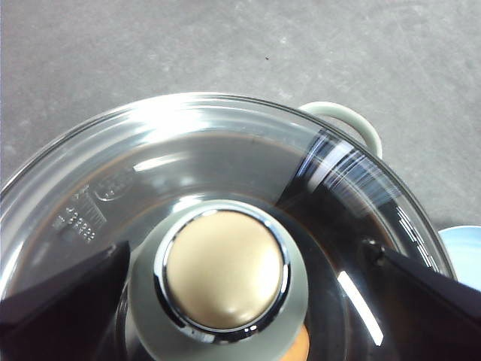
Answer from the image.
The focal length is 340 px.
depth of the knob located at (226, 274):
11.4 centimeters
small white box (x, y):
no small white box visible
